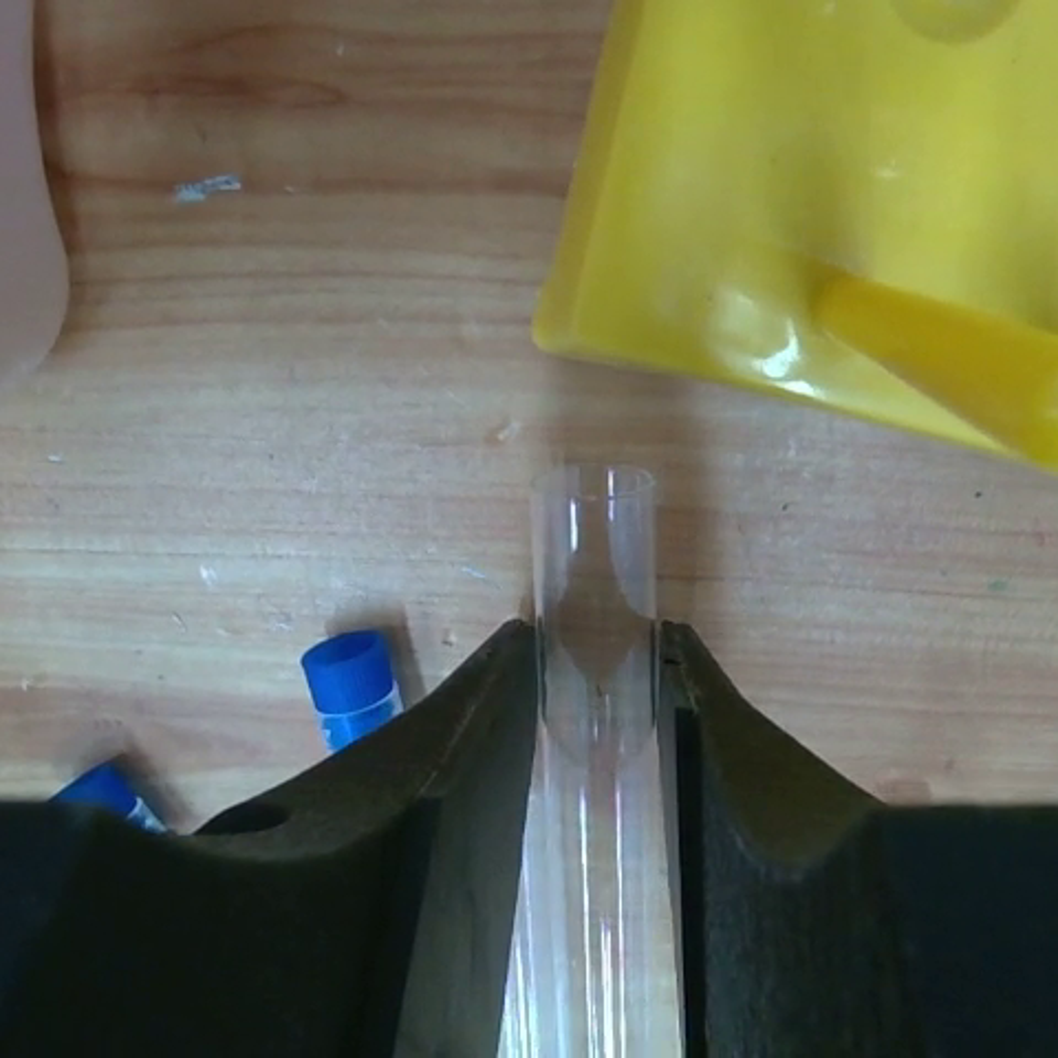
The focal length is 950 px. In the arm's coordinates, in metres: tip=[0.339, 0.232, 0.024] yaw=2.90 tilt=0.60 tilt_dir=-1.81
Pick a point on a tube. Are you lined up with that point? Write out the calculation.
Tube: pixel (594, 1003)
Spot straight below the gripper: (597, 640)
Gap right in the picture ≈ -0.001 m
Gap up in the picture ≈ -0.073 m
Picture right, in the arm's axes = (cos(yaw), sin(yaw)) = (cos(2.90), sin(2.90)) = (-0.971, 0.239)
Picture up, in the arm's axes = (-sin(yaw), cos(yaw)) = (-0.239, -0.971)
Move = gap right · picture right + gap up · picture up = -0.001 · (-0.971, 0.239) + (-0.073) · (-0.239, -0.971) = (0.018, 0.071) m
Goal = tip + move = (0.339, 0.232) + (0.018, 0.071) = (0.357, 0.303) m
Distance to move = √(0.018² + 0.071²) = 0.073 m
Lined up (within 0.02 m)? 0.073 ≥ 0.02, so no
